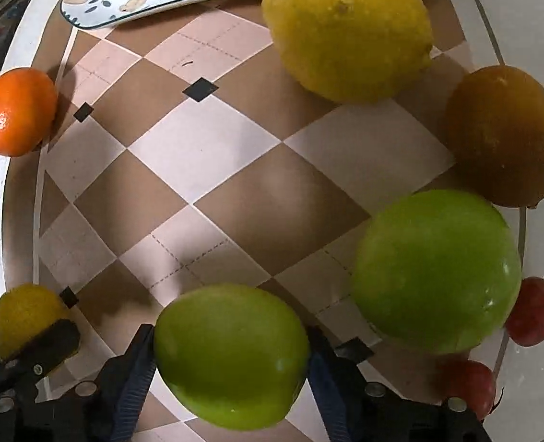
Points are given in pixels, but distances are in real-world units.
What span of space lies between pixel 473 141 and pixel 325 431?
0.470 ft

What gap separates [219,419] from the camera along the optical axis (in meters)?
0.084

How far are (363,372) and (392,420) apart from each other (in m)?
0.062

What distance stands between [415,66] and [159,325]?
0.427ft

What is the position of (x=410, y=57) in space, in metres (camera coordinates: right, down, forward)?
(0.048, -0.055, 0.080)

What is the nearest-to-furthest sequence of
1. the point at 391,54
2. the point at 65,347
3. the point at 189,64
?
the point at 391,54 < the point at 65,347 < the point at 189,64

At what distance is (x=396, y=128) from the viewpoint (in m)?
0.122

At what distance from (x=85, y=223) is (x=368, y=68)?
0.161m

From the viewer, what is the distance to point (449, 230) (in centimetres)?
7.4

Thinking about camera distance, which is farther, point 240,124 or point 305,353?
point 240,124

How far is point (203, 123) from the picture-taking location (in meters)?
0.137

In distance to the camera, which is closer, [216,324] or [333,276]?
[216,324]

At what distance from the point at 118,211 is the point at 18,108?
0.098 metres

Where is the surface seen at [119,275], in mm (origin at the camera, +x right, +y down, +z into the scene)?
(-81, 28, 143)

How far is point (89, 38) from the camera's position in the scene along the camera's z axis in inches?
6.20

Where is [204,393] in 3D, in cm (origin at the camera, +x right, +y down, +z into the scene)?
(-2.1, 5.6, 8.3)

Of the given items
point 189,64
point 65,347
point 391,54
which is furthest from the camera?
point 189,64

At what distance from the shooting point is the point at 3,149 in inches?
5.10

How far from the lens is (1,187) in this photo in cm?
17.0

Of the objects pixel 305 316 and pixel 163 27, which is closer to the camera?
pixel 305 316

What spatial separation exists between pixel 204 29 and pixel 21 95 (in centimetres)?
11.7

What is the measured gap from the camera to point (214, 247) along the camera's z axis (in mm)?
134

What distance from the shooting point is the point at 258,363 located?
83 mm
